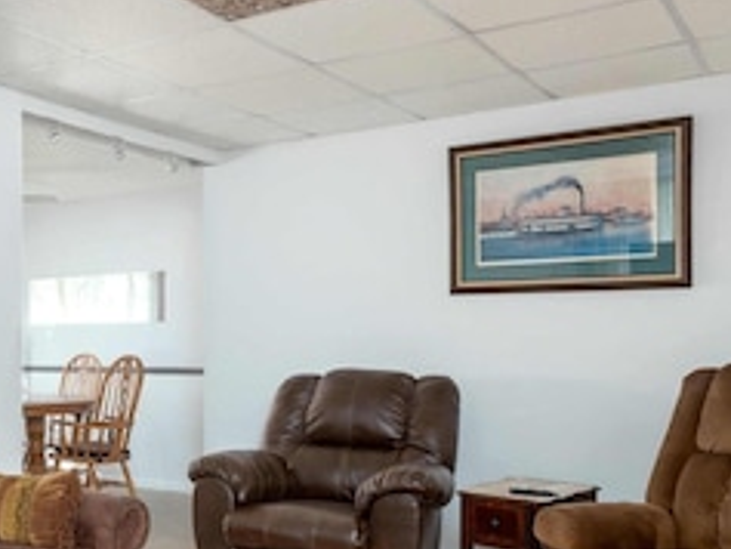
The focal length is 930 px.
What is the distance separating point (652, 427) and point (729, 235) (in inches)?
34.8

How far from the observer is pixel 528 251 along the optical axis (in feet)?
15.6

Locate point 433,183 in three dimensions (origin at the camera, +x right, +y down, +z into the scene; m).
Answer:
(0.30, -0.45, 5.03)

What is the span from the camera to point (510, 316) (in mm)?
4805

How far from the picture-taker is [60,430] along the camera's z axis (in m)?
6.11

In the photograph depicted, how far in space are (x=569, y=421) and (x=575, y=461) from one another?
19cm

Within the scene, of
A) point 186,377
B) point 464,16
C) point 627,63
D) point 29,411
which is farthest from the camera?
point 186,377

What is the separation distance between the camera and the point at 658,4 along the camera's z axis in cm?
354

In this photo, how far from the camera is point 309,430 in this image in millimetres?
4551

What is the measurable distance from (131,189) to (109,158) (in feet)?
4.74

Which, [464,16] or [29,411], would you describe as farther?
[29,411]

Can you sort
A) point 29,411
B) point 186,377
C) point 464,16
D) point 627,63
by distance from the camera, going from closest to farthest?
point 464,16
point 627,63
point 29,411
point 186,377

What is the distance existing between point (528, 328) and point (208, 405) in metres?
1.97

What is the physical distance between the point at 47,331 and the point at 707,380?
208 inches

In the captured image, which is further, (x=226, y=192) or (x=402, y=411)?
(x=226, y=192)

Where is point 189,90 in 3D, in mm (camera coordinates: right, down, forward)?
(-815, -832, 4238)

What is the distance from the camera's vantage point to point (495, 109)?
16.0 feet

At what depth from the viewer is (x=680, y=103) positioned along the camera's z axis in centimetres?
457

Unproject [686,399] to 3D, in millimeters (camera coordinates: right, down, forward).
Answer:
(1185, 498, 3932)

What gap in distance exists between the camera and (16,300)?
3974 mm

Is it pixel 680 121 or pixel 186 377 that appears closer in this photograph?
pixel 680 121

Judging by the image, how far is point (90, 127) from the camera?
4.60 meters

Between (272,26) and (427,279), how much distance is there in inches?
74.8
